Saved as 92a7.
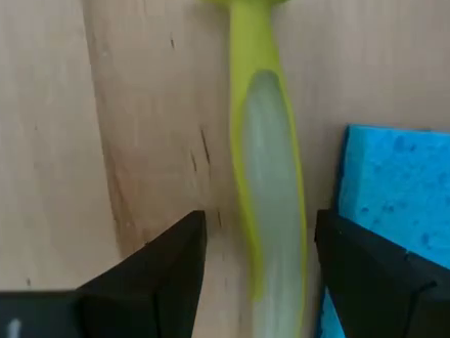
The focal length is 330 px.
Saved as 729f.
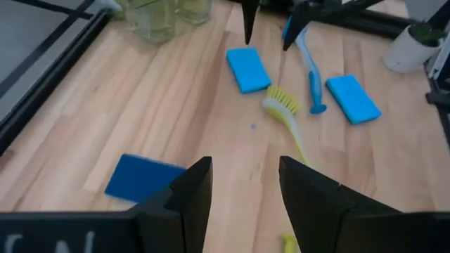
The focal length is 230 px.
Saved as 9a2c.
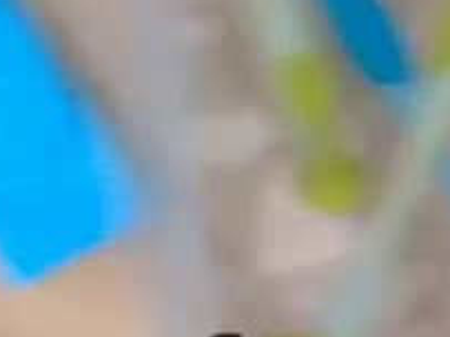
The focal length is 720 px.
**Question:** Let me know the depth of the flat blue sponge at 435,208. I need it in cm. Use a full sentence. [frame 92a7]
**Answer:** The camera depth at the flat blue sponge at 435,208 is 10.2 cm.

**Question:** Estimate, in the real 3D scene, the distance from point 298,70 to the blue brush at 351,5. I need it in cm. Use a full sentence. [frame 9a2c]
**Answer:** Measured in 3D, the distance from point 298,70 to the blue brush at 351,5 is 4.8 cm.

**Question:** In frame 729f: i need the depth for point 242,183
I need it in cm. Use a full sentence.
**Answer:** The camera is separated from point 242,183 by 34.9 cm.

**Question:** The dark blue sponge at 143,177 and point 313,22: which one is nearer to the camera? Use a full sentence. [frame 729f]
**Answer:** Comparing how far the dark blue sponge at 143,177 and point 313,22 are from the camera, the nearer is the dark blue sponge at 143,177.

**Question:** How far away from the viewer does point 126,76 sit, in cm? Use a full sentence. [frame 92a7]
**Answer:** Along the camera's viewing axis, point 126,76 is 9.9 cm out.

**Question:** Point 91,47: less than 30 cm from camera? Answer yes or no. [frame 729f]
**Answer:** No

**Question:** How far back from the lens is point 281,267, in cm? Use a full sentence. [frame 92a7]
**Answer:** The z-distance from the camera to point 281,267 is 9.3 cm.

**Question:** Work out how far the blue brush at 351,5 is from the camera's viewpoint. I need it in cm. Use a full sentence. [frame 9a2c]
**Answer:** The blue brush at 351,5 appears at a camera distance of 26.5 cm.

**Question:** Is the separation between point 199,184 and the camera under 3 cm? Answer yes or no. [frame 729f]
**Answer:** No

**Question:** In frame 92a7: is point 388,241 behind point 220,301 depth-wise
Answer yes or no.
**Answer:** No

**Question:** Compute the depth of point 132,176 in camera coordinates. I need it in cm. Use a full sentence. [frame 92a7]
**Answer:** Along the camera's viewing axis, point 132,176 is 10.4 cm out.

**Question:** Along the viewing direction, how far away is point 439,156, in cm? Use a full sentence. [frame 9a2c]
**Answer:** From where the picture was taken, point 439,156 is about 32.5 cm away.

